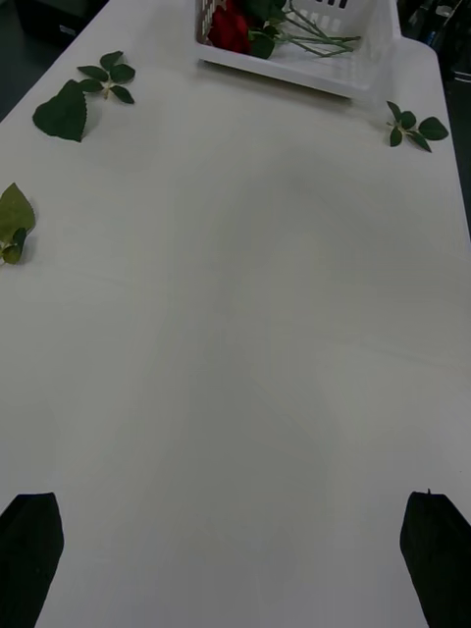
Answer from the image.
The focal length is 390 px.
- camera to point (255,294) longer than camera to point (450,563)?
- Yes.
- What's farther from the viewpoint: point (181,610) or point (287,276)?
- Point (287,276).
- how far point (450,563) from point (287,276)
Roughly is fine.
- 42 cm.
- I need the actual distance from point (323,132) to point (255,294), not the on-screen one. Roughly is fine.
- 37 cm.
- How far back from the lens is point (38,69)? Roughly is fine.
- 188 cm.
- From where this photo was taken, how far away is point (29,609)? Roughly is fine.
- 9 cm.
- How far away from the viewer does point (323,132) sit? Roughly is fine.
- 67 cm.
